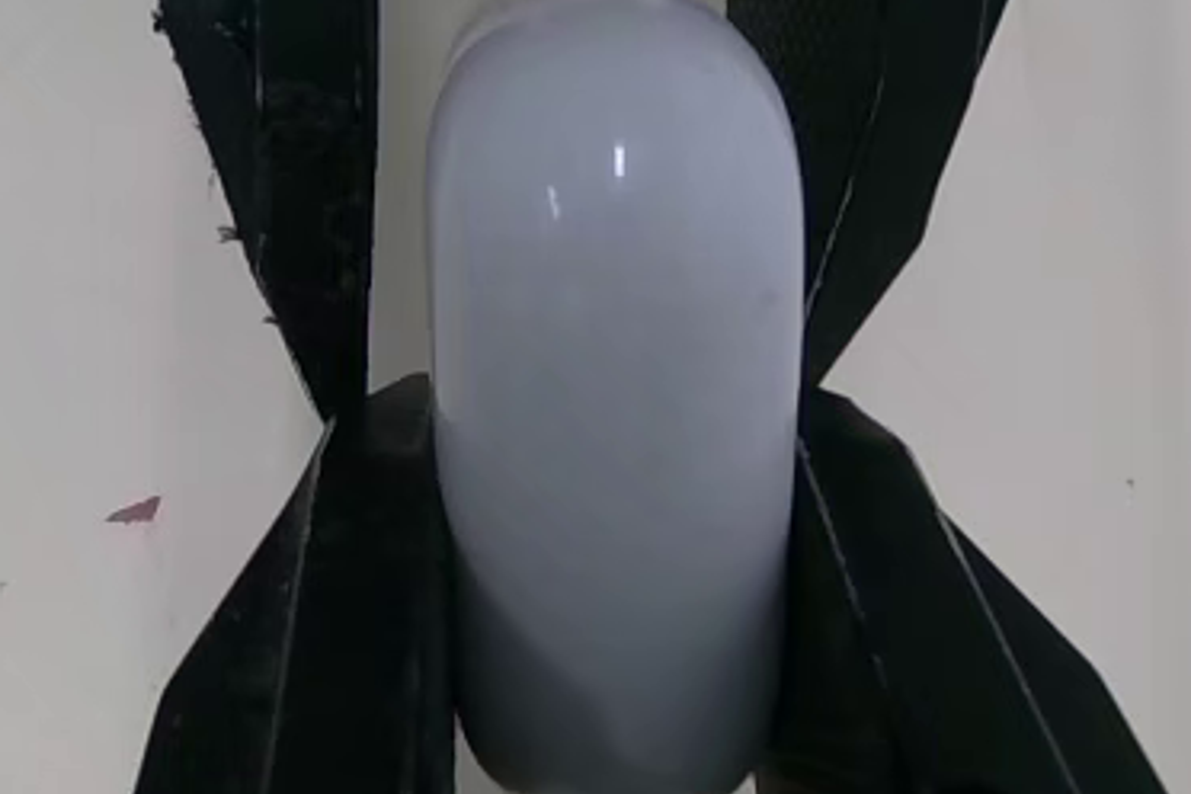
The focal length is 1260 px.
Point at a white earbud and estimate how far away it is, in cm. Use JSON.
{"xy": [616, 200], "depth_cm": 6.3}
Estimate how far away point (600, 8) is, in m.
0.070
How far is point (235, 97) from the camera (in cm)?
7.7
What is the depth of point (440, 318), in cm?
7.0
